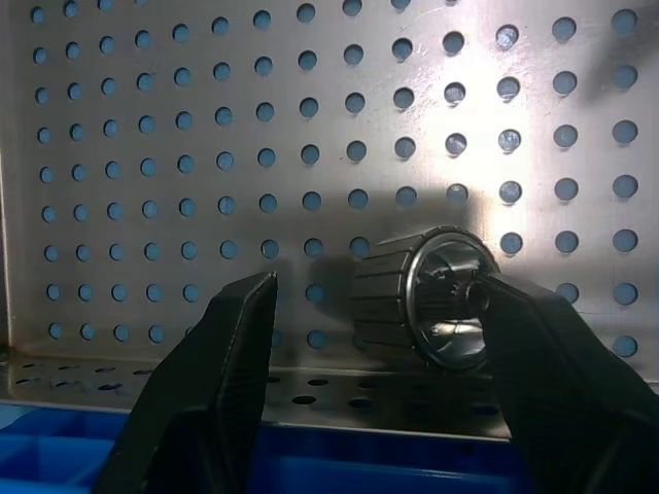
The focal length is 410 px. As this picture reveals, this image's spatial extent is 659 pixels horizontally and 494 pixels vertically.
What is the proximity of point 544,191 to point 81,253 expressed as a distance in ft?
0.546

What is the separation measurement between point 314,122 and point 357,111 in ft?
0.048

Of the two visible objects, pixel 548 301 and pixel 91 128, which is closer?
pixel 548 301

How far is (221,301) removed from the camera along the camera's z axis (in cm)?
8.3

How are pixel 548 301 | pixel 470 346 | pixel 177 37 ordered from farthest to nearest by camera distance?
pixel 177 37
pixel 470 346
pixel 548 301

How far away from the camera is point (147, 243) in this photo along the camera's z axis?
0.149 m

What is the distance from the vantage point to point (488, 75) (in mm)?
122

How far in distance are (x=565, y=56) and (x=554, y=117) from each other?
0.018 meters

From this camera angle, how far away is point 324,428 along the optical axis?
9.4 cm

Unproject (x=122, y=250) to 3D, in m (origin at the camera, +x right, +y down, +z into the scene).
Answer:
(-0.079, 0.000, 0.152)

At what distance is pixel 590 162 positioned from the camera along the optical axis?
11.8cm

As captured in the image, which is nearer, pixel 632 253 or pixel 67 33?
pixel 632 253

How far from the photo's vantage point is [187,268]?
146 mm

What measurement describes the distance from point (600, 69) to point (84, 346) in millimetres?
202

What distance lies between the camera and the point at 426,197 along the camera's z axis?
0.418ft

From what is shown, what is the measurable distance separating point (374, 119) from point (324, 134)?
1.7 centimetres

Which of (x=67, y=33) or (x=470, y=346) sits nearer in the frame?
(x=470, y=346)

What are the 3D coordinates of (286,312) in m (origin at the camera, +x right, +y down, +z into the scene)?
(-0.015, 0.022, 0.139)

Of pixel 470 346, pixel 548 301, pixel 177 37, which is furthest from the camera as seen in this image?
pixel 177 37

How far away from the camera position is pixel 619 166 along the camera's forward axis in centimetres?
11.7

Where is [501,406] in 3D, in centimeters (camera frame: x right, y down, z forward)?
(3.8, 3.5, 9.0)

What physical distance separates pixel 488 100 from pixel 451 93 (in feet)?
0.037

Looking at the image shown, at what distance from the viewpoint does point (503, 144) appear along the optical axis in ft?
0.402
